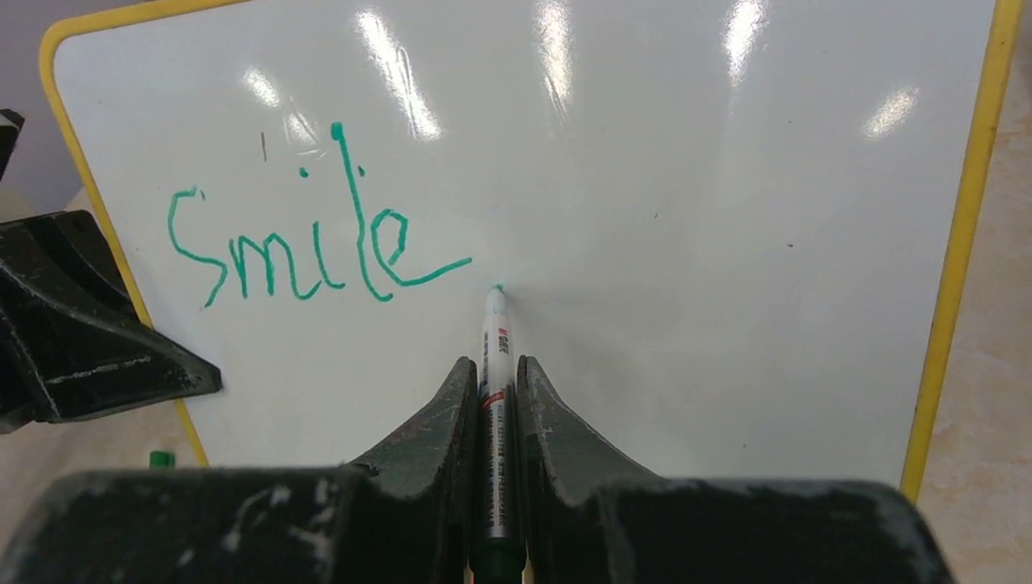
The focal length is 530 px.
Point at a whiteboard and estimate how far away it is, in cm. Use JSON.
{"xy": [676, 163], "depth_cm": 17.6}
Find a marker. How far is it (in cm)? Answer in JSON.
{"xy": [495, 550], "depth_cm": 8.8}
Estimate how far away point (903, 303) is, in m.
0.18
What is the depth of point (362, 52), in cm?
18.8
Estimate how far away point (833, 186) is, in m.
0.17
